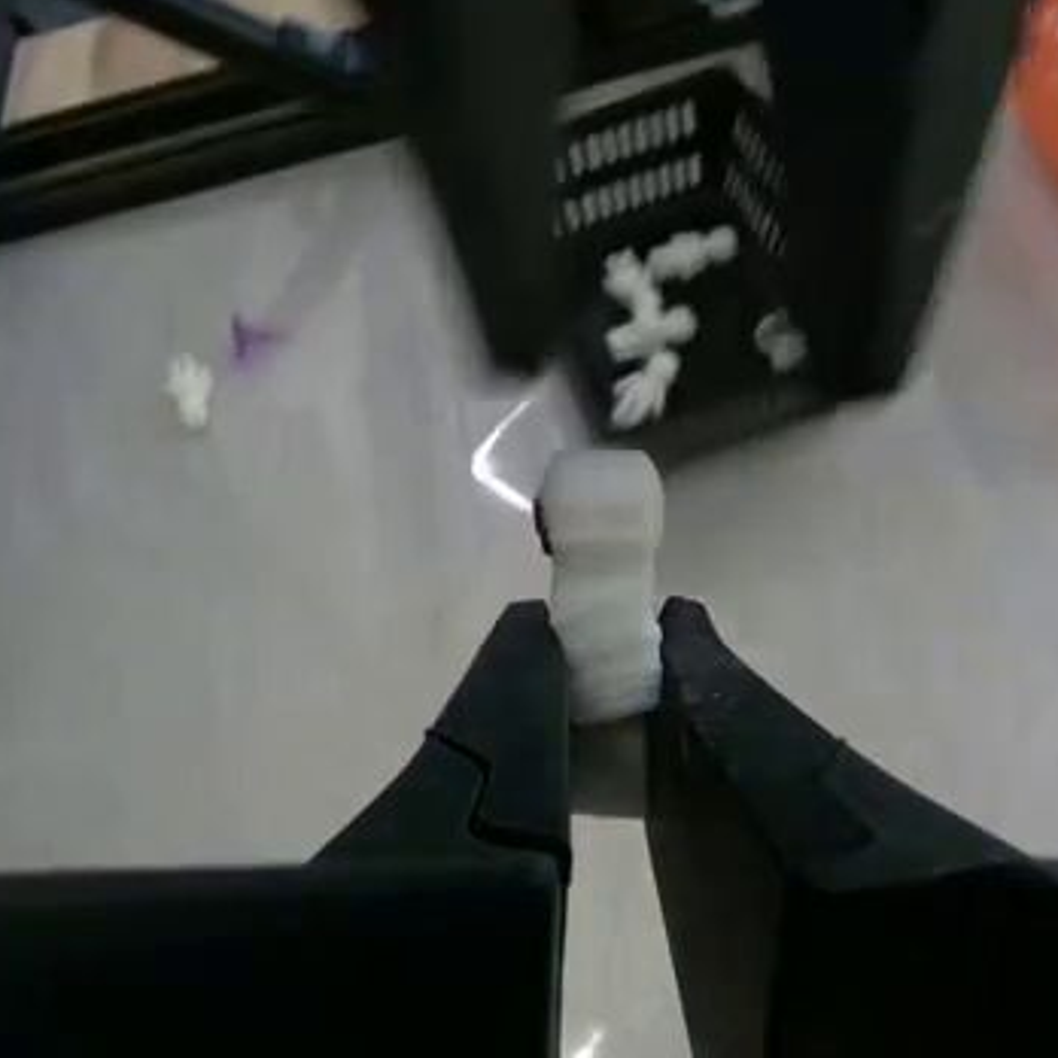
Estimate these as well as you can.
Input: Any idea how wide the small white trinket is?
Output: 1.0 centimeters
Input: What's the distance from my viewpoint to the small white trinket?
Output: 9.5 centimeters
